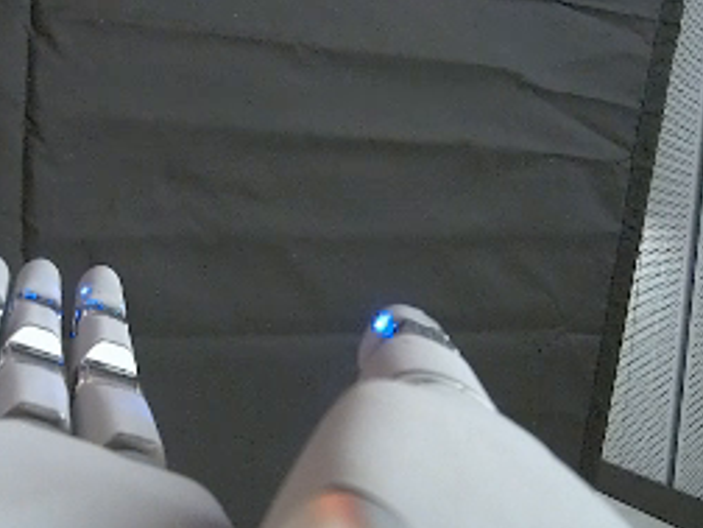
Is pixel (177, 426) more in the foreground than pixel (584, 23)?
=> Yes.
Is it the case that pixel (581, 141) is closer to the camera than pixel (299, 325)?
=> No.
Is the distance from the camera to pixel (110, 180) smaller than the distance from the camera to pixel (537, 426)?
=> Yes.
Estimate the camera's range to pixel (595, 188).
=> 0.897m.
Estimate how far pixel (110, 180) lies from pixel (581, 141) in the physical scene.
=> 0.582m.
